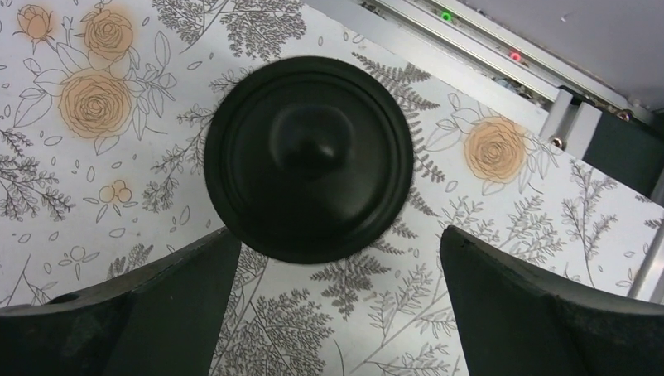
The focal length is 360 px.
From the viewpoint of this photo, the point at column 579, row 354 is 0.061 m away.
The vector from the metal rail at pixel column 483, row 45 to the point at column 403, row 228 has a length of 0.138 m.
The metal rail at pixel column 483, row 45 has a depth from the camera of 0.241 m.
The distance from the camera to the point at column 135, row 127 is 0.207 m.
Looking through the camera, the point at column 403, row 228 is about 0.216 m away.
The z-distance from the camera to the point at column 89, row 314 is 0.065 m.
The z-distance from the camera to the point at column 432, row 28 is 0.240 m.
